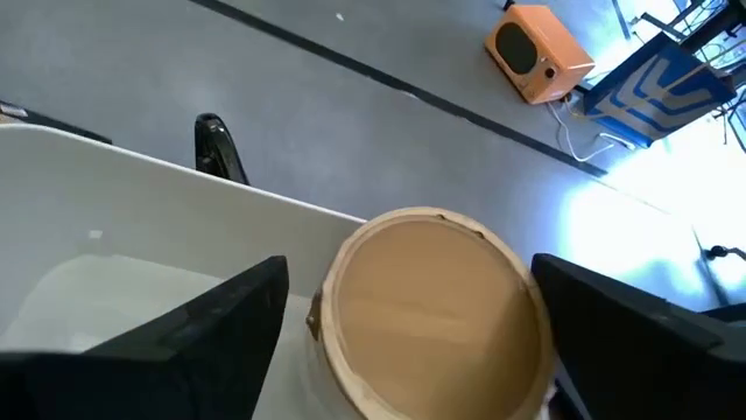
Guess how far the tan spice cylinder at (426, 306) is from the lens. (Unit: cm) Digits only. 10.3
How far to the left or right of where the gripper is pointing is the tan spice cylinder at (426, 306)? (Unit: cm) 0.4 right
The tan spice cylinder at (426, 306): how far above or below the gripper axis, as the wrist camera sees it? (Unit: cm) 0.5 down
